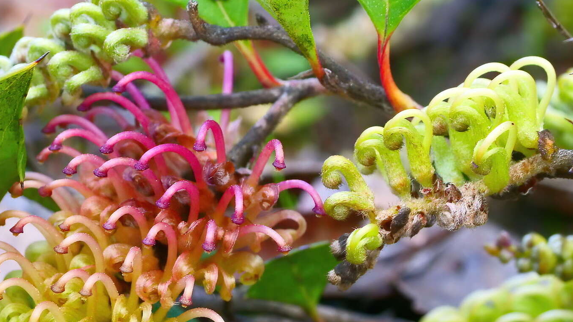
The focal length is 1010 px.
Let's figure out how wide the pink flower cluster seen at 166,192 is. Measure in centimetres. 4.1 centimetres.
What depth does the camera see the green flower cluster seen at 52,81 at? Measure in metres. 0.160 metres.
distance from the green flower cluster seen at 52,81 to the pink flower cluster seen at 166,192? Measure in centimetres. 2.8 centimetres.
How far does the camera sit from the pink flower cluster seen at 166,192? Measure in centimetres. 14.8 centimetres.
